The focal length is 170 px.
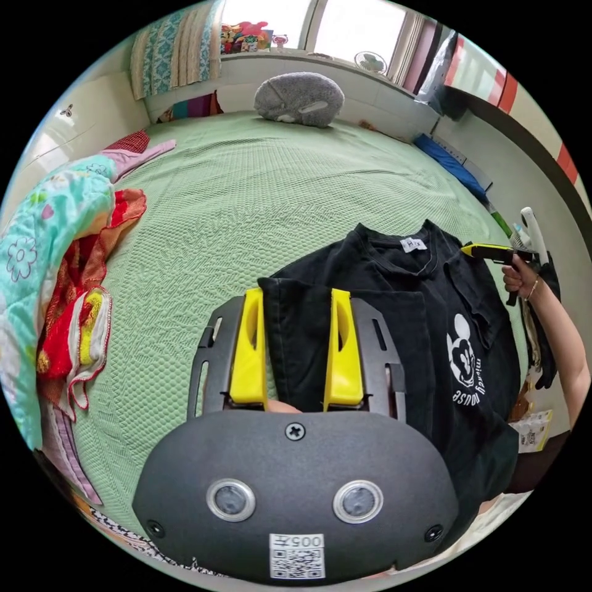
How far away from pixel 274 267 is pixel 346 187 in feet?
0.833

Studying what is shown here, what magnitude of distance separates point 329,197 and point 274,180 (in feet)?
0.382

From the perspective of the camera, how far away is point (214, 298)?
18.2 cm

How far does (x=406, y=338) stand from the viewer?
0.188 meters

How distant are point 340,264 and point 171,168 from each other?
20.54 inches

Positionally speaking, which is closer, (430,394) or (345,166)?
(430,394)

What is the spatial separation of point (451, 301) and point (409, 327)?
13.5 centimetres

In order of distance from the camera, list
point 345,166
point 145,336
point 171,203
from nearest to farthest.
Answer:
point 145,336
point 171,203
point 345,166

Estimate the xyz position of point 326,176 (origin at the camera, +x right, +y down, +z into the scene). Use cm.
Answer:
(6.1, -27.3, 31.7)

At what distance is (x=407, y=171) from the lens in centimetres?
50.0

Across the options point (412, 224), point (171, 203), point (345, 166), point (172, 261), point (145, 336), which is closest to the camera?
point (145, 336)

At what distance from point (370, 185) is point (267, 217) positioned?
0.913 ft

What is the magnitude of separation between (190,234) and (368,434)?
0.971 ft

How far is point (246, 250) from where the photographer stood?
0.213 m

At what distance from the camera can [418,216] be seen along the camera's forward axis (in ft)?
1.045

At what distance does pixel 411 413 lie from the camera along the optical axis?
6.11 inches

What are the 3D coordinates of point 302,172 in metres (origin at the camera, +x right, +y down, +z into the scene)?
(0.009, -0.277, 0.313)

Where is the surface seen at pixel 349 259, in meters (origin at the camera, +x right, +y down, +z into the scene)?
(0.065, -0.053, 0.211)

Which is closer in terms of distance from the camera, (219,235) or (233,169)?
(219,235)

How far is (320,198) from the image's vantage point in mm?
277

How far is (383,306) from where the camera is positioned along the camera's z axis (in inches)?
7.77

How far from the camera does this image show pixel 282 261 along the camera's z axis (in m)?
0.209

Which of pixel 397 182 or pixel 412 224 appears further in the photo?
pixel 397 182
